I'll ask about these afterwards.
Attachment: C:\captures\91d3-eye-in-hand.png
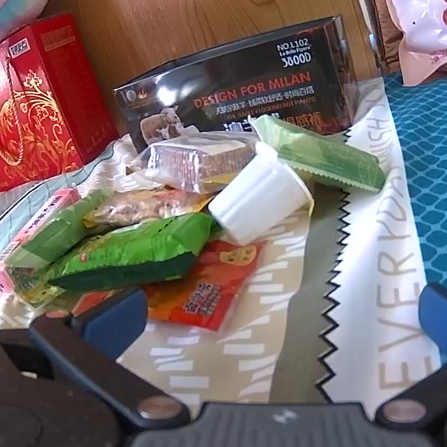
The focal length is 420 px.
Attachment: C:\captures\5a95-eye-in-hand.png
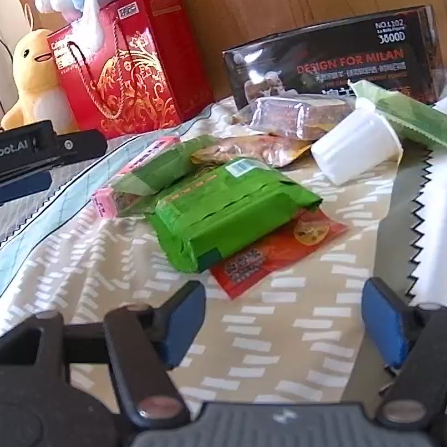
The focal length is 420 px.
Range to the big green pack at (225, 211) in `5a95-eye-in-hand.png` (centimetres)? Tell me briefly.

Depth: 19.8 centimetres.

